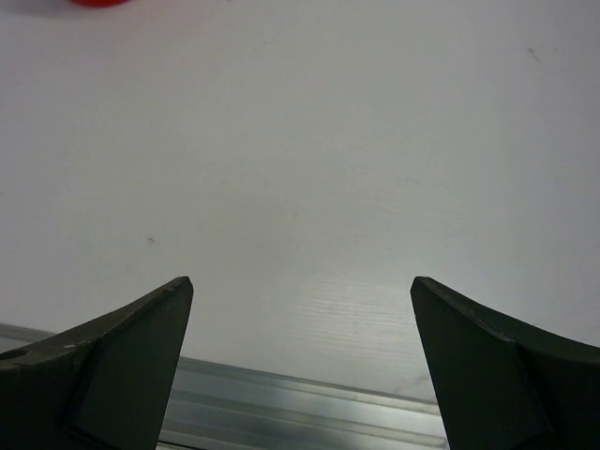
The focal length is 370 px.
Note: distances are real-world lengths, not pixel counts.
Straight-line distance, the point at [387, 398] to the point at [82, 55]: 588 millimetres.
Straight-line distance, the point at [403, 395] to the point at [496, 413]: 299 millimetres.
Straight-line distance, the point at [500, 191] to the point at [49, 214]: 528 millimetres.
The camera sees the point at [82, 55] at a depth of 514 millimetres.
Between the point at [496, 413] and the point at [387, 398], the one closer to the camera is the point at [496, 413].
